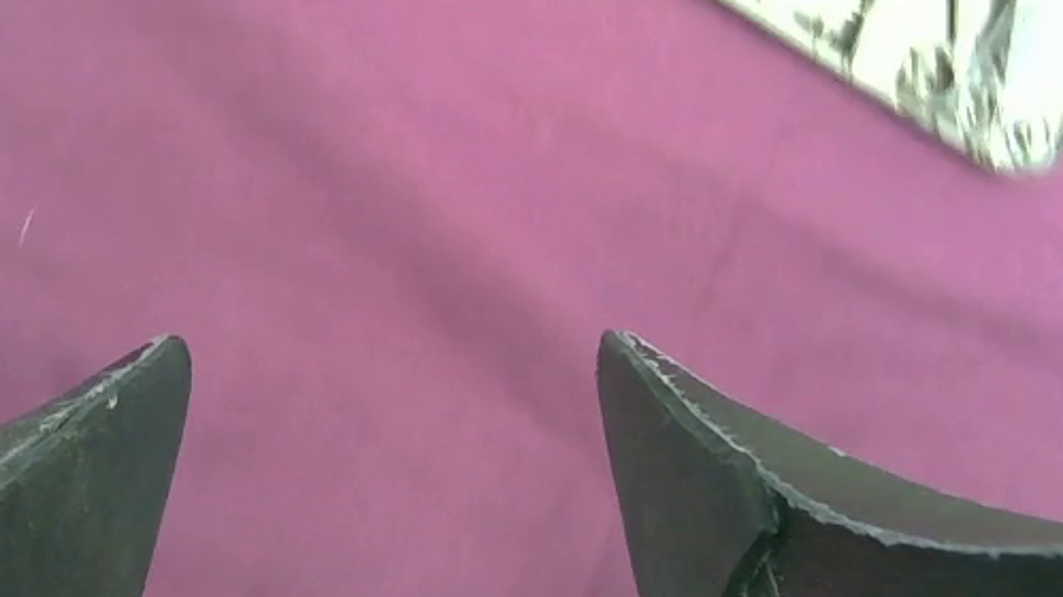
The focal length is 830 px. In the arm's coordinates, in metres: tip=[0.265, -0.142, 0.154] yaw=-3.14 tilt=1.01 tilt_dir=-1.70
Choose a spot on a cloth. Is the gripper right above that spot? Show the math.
Cloth: pixel (277, 54)
Spot straight below the gripper: (322, 347)
Offset right in the picture ≈ -0.019 m
Offset up in the picture ≈ 0.101 m
Picture right, in the arm's axes = (cos(yaw), sin(yaw)) = (cos(-3.14), sin(-3.14)) = (-1.000, -0.002)
Picture up, in the arm's axes = (-sin(yaw), cos(yaw)) = (0.002, -1.000)
Move = offset right × picture right + offset up × picture up = -0.019 × (-1.000, -0.002) + 0.101 × (0.002, -1.000) = (0.019, -0.101) m
New position = tip + move = (0.265, -0.142) + (0.019, -0.101) = (0.284, -0.243) m
Length of the move = √(0.019² + (-0.101)²) = 0.103 m
Lined up (within 0.02 m)? 0.103 ≥ 0.02, so no
